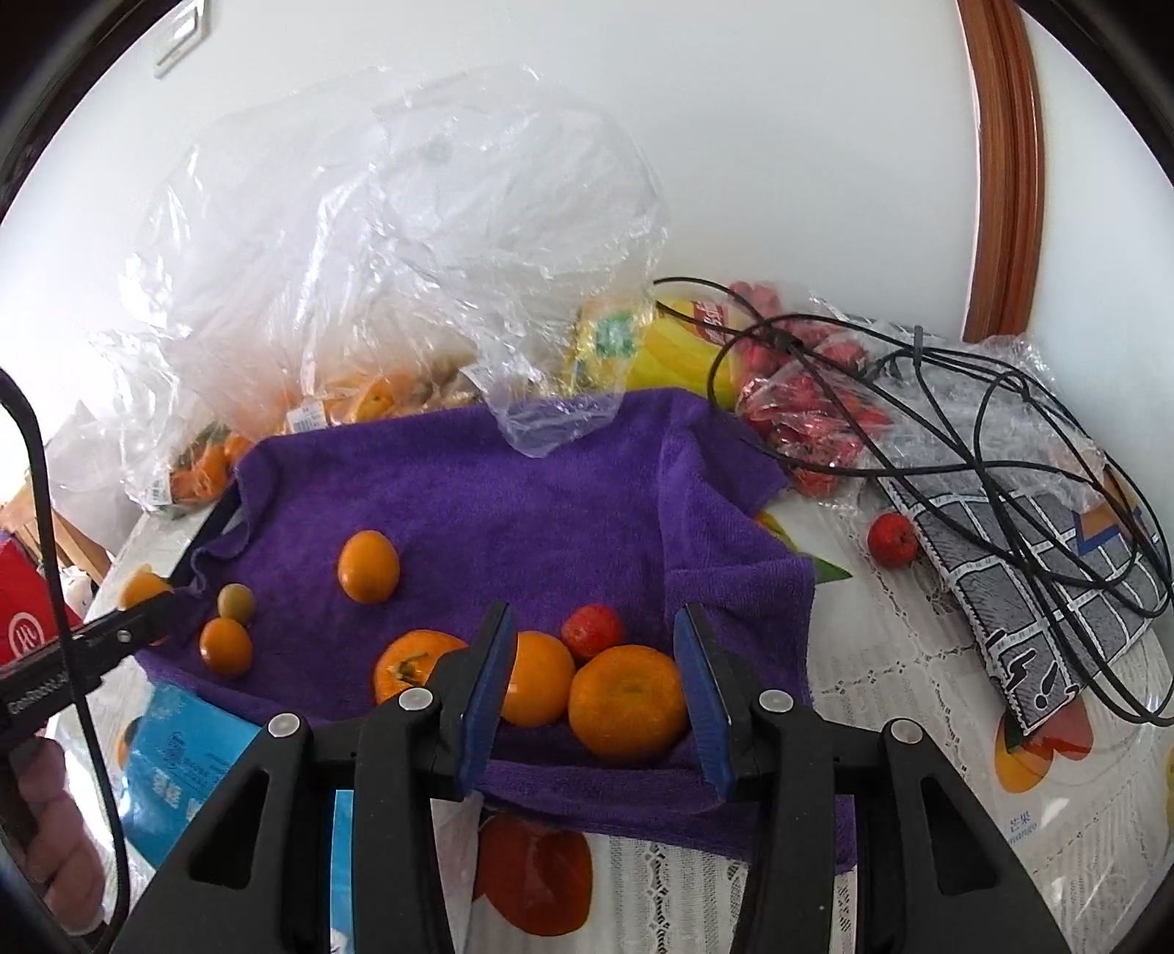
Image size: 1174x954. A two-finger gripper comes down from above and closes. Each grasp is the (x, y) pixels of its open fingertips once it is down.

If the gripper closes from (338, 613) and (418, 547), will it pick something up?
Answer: Yes

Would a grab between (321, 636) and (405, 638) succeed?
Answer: No

